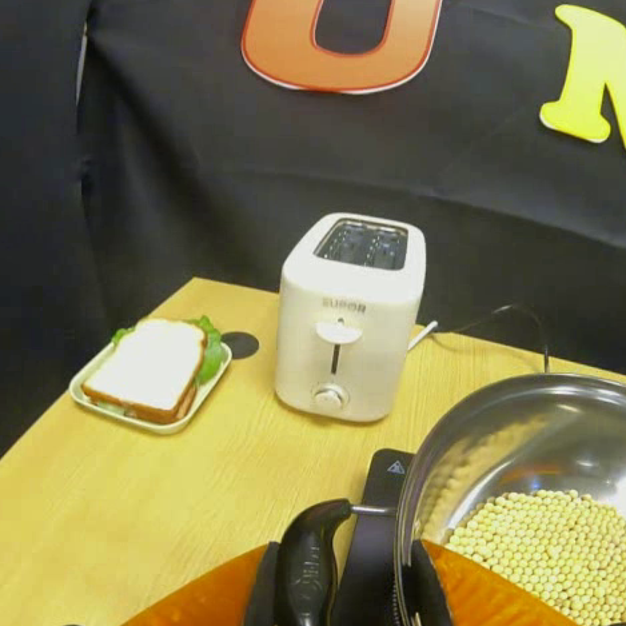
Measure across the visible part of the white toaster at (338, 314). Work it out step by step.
True size ≈ 10.9 cm
Edge pixels: (280, 303), (411, 328)
Size in pixels = √((411 - 280)² + (328 - 303)²) = 133 px
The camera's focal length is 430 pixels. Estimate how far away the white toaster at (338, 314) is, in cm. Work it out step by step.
Distance = focal length · true size / size in pixels = 430 · 10.9 / 133 = 35.2 cm
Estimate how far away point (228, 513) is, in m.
0.300
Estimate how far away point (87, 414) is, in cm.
35.0
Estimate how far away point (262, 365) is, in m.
0.465
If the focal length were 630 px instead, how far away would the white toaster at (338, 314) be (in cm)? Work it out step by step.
Distance = focal length · true size / size in pixels = 630 · 10.9 / 133 = 51.6 cm
